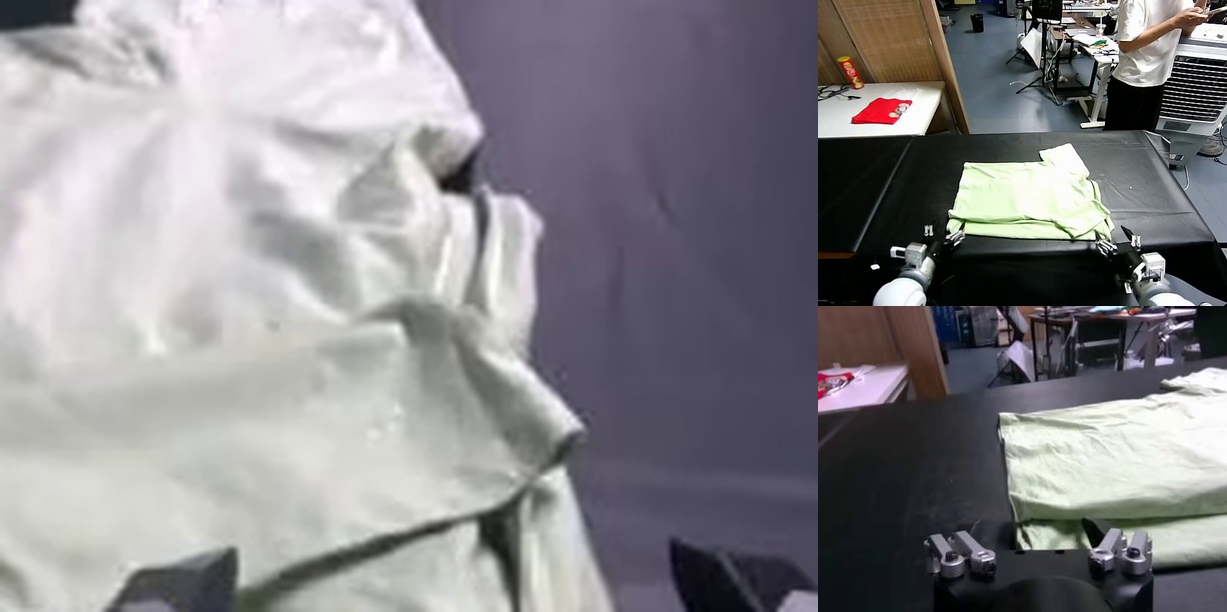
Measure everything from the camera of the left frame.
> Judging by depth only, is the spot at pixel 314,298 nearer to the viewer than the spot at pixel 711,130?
Yes.
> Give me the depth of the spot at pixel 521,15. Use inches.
23.6 inches.
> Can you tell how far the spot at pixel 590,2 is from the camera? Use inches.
24.4 inches.
